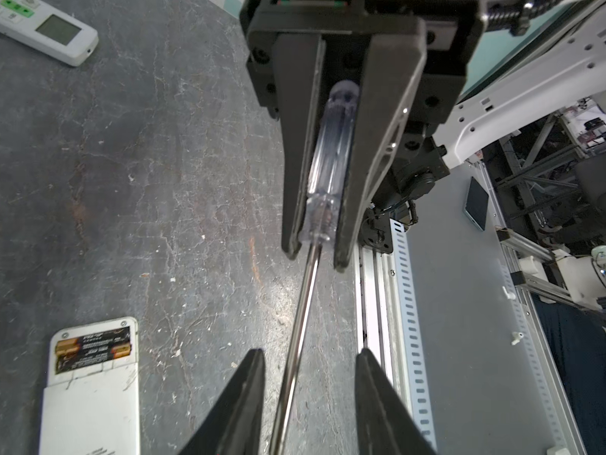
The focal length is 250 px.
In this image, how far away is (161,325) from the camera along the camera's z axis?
243mm

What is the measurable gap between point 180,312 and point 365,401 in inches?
8.81

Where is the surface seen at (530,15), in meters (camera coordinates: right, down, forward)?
(0.151, -0.131, 0.161)

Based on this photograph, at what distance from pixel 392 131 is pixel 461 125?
1.019 ft

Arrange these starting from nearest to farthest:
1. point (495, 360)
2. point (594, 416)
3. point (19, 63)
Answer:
point (19, 63) → point (495, 360) → point (594, 416)

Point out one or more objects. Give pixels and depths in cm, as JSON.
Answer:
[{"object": "screwdriver", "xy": [330, 157], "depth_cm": 9.9}, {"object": "remote control", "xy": [92, 393], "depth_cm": 19.4}]

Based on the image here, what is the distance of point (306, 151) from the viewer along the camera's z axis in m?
0.094

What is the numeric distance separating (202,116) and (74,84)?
0.437ft

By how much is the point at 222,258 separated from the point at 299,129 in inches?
9.02

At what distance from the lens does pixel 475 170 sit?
76.8 cm

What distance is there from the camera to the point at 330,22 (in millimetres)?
99

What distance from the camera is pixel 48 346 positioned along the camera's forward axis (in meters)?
0.204

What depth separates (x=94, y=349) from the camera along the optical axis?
0.205 metres

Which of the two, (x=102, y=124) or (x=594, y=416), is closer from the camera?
(x=102, y=124)

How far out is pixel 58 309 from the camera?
213mm

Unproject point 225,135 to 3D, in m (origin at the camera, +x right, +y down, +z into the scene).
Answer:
(-0.108, -0.122, 0.359)

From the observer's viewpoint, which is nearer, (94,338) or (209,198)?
(94,338)

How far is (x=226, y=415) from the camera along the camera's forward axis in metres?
0.065
